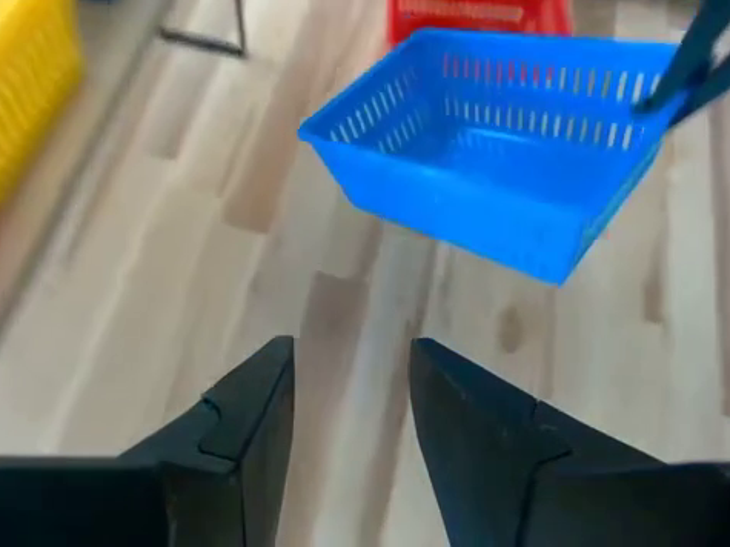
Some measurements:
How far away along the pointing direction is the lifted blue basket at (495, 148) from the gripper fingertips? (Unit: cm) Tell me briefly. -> 25.5cm forward.
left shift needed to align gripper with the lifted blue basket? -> no
